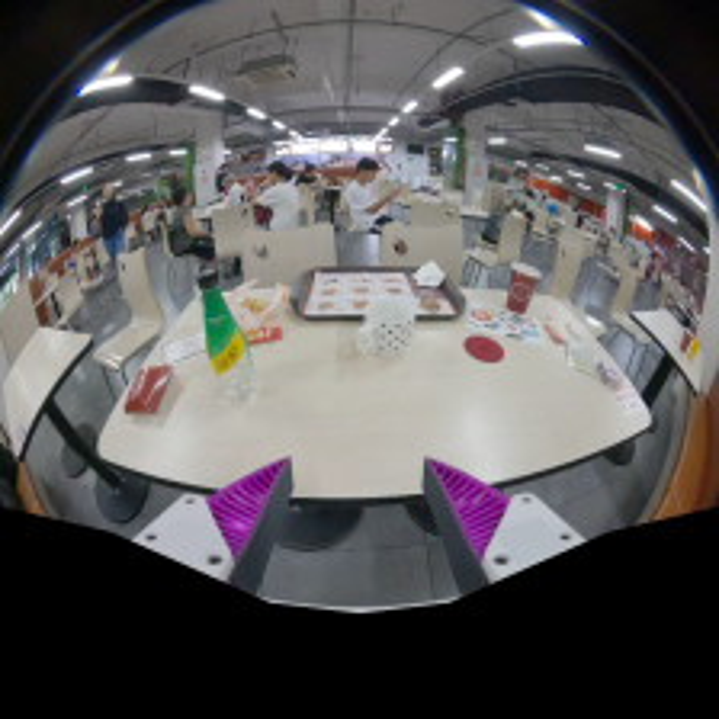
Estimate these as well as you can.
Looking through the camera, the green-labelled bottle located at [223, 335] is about 35.0 cm away.
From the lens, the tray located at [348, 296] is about 69.8 cm away.
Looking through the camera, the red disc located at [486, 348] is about 54.6 cm away.
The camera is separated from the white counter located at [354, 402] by 43.3 cm.
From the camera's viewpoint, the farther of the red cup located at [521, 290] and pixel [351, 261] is pixel [351, 261].
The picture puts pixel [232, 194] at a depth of 340.6 cm.
